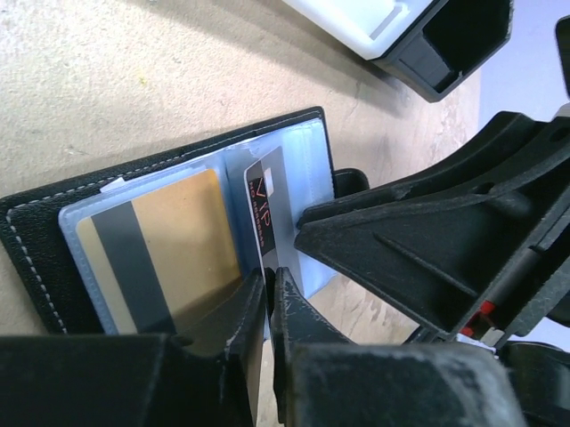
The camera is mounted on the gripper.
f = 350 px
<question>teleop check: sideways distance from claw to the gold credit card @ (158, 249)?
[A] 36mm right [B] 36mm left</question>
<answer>B</answer>
